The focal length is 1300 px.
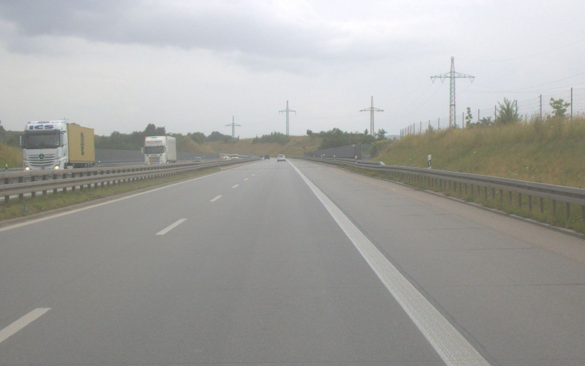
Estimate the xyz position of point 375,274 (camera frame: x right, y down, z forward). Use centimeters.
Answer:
(105, 114, 1641)

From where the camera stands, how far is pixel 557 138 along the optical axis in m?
45.1

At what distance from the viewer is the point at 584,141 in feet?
131

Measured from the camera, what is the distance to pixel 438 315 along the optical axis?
40.3ft

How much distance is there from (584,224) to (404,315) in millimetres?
13790

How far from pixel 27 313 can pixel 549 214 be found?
59.0 ft

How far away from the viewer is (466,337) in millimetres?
10791

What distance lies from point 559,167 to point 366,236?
53.0 feet

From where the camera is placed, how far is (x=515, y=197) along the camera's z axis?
120ft

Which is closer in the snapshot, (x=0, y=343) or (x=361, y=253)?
(x=0, y=343)

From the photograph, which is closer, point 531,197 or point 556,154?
point 531,197

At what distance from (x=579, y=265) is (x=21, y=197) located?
78.2 feet

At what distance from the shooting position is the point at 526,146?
49.7 m

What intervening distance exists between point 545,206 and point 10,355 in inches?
935

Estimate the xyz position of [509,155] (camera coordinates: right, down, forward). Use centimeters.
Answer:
(819, -103, 4889)

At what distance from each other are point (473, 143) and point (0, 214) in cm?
3537

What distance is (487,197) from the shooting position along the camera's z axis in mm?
38181

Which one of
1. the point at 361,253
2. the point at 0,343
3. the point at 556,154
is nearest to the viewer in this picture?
the point at 0,343

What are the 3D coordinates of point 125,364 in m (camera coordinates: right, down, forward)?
(-1.21, 1.31, 9.45)

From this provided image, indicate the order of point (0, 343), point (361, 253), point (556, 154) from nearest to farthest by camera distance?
point (0, 343), point (361, 253), point (556, 154)

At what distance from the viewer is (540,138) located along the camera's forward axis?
1898 inches

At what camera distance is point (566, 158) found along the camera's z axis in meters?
38.8
